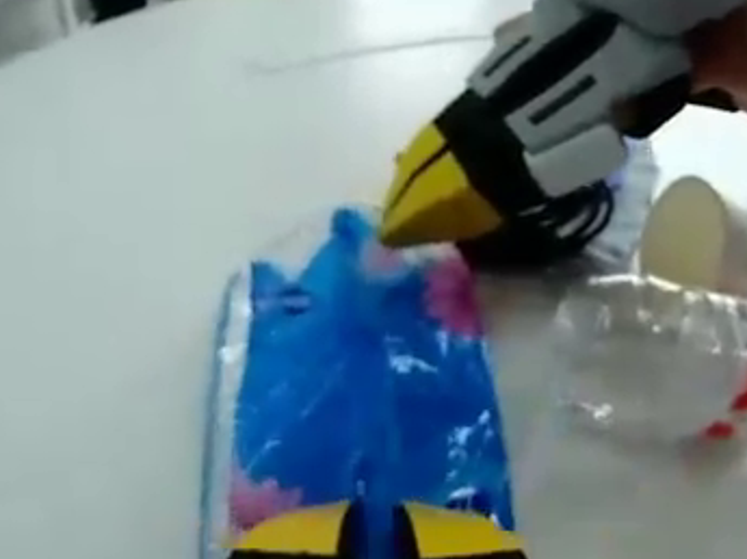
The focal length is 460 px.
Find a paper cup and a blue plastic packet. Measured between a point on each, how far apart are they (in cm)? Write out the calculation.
Paper cup: at (704, 241), depth ≈ 16.6 cm
Blue plastic packet: at (351, 386), depth ≈ 14.0 cm
Difference across the image ≈ 16.5 cm
Depth difference = 16.6 − 14.0 = 2.6 cm
Total distance = √(difference across the image² + depth difference²) = √(16.5² + 2.6²) = 16.7 cm
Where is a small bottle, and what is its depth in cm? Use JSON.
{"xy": [661, 360], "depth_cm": 14.5}
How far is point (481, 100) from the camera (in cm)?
15.9
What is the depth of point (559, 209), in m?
0.22
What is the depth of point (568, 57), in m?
0.14
